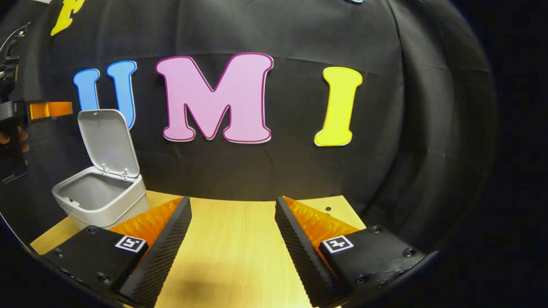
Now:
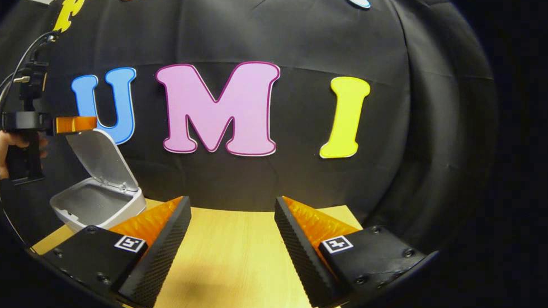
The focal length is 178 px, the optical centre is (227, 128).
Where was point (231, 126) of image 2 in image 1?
[227, 114]
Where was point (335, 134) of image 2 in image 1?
[329, 122]
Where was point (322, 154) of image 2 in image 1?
[317, 142]
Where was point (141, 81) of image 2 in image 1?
[141, 74]
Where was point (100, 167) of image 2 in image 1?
[102, 155]
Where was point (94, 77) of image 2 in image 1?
[96, 71]
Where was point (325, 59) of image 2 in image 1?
[318, 50]
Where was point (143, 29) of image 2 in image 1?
[143, 25]
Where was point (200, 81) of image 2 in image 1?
[198, 72]
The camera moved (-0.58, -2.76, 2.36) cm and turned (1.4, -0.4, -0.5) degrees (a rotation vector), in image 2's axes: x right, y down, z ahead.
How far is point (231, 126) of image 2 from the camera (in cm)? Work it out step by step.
Match in image 1: (227, 114)
Lens distortion: small
Corrected for the turn = (227, 114) rotated by (-1.4, 0.4, 0.5) degrees = (228, 118)
Parallax in y = 118 - 126 = -8 px, too small to triangulate
Depth ~ 52.2 cm
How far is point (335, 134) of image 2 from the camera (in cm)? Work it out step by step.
Match in image 1: (329, 122)
Lens distortion: too large to triangulate
Depth ~ 50.9 cm
